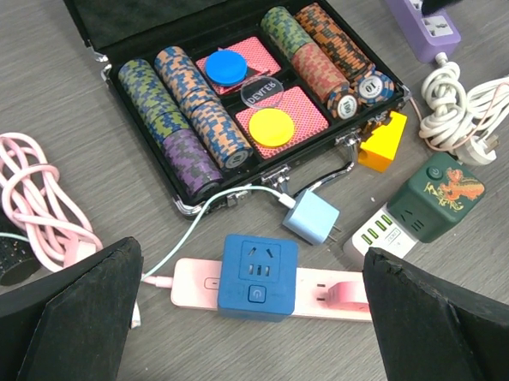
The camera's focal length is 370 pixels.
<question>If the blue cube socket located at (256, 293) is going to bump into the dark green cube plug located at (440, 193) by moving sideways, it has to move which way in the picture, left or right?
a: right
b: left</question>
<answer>a</answer>
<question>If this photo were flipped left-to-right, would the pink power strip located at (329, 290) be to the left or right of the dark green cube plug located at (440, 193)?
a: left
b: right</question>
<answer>b</answer>
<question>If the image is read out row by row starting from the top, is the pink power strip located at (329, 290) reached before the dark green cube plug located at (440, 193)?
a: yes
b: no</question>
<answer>b</answer>
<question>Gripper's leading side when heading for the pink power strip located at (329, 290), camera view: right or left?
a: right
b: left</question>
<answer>a</answer>
